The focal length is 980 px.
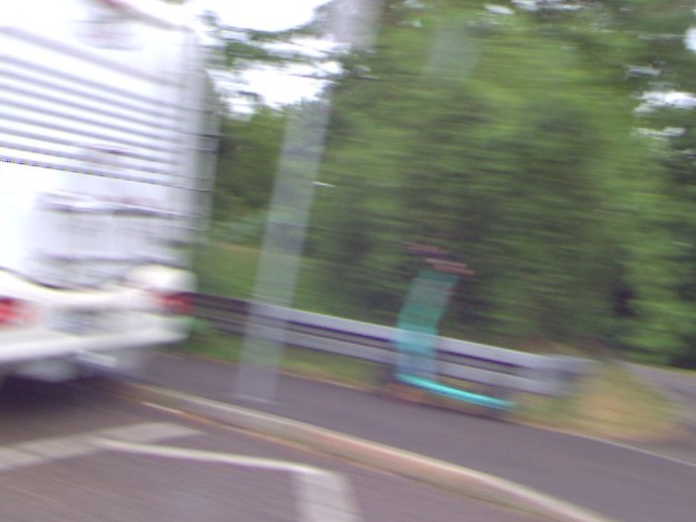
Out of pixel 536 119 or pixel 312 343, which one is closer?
pixel 312 343

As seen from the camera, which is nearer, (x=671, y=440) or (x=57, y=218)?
(x=57, y=218)

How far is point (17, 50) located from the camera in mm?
5558

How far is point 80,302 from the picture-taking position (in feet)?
20.3

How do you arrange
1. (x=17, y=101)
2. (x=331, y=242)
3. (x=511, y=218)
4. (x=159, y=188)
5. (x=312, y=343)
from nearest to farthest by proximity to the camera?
(x=17, y=101)
(x=159, y=188)
(x=312, y=343)
(x=511, y=218)
(x=331, y=242)

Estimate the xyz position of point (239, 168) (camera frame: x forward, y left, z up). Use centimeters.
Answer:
(1602, 178, 147)

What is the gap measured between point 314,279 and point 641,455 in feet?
13.0

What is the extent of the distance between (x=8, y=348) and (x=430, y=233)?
4.73 meters

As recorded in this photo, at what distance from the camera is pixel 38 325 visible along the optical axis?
19.1 ft

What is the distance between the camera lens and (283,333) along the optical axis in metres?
8.83

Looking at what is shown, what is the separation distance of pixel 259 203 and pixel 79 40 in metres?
9.92

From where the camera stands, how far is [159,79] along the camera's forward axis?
693cm

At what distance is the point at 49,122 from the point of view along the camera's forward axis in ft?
19.3

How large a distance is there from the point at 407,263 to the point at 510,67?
2.23 meters

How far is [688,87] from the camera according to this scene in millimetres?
11058

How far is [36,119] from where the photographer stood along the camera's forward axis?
5787 millimetres

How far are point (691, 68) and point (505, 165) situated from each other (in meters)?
3.40

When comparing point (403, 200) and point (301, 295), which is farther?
point (301, 295)

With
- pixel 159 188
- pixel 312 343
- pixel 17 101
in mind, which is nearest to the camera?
pixel 17 101

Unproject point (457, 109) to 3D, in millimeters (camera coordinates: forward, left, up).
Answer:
(9486, -1058, 1413)

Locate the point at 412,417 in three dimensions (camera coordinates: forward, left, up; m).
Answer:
(7.50, -0.49, -1.14)

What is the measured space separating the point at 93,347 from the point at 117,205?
0.91 meters

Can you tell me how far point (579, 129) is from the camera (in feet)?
32.2
